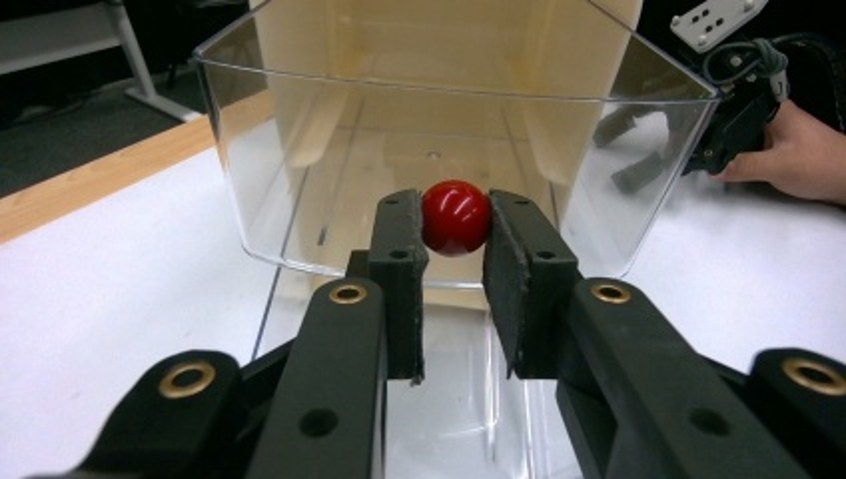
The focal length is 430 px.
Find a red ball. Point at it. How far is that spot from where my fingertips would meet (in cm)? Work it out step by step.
Where the fingertips would meet: at (442, 220), depth ≈ 10.8 cm
Red ball: at (455, 218), depth ≈ 10.4 cm
Forward = object depth − fingertip depth = 10.4 − 10.8 = -0.4 cm
Right of the fingertips ≈ 0.3 cm
Down from the fingertips ≈ 0.0 cm
Straight-line distance = √(forward² + right² + down²) = √((-0.4)² + 0.3² + 0.0²) = 0.5 cm
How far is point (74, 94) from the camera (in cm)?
186.2
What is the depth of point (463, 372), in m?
0.234
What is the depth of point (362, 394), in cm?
5.4
